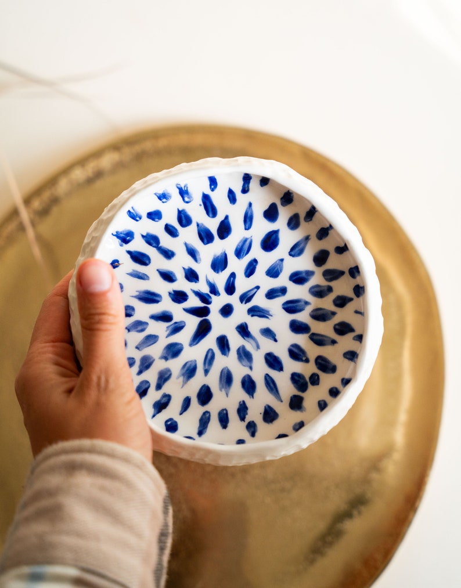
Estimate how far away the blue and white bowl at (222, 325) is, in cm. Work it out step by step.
Endpoints: (69, 309), (382, 309)
Real size: about 19.5 cm
Size in pixels = 382 - 69 = 313 px
Focal length: about 500 px
Depth = focal length * real size / size in pixels = 500 * 19.5 / 313 = 31.2 cm
